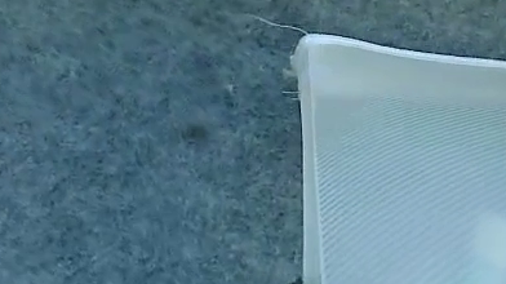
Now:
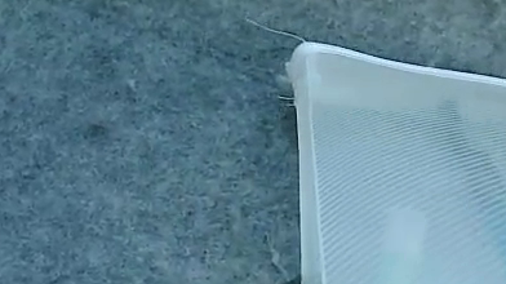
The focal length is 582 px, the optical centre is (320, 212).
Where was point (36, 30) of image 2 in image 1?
[142, 36]
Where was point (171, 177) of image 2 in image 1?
[261, 178]
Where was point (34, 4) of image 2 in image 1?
[140, 11]
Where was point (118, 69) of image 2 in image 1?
[215, 74]
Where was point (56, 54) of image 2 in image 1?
[159, 59]
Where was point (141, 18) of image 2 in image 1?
[239, 26]
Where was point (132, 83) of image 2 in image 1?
[228, 87]
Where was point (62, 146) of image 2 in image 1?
[161, 145]
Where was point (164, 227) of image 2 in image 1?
[253, 226]
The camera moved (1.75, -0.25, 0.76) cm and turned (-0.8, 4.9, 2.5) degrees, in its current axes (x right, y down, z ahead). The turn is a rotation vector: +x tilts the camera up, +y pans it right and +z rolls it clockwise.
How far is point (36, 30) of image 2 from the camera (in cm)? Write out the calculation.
Same point in image 1: (142, 36)
Lens distortion: small
With the camera's turn undone = (142, 36) rotated by (0.8, -4.9, -2.5) degrees = (77, 31)
Disparity in x = 77 − 36 = 41 px
Pixels from centre = 77 − 320 = -243 px
Depth = (focal length × move right − pixels from centre × move ahead) ÷ disparity = (582 × 1.75 − (-243) × 0.76) ÷ 41 = (1018.5 − (-184.68)) ÷ 41 = 1203.18 ÷ 41 = 29.3 cm
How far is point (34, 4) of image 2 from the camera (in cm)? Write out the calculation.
Same point in image 1: (140, 11)
Lens distortion: small
With the camera's turn undone = (140, 11) rotated by (0.8, -4.9, -2.5) degrees = (74, 5)
Disparity in x = 74 − 34 = 40 px
Pixels from centre = 74 − 320 = -246 px
Depth = (focal length × move right − pixels from centre × move ahead) ÷ disparity = (582 × 1.75 − (-246) × 0.76) ÷ 40 = (1018.5 − (-186.96)) ÷ 40 = 1205.46 ÷ 40 = 30.1 cm
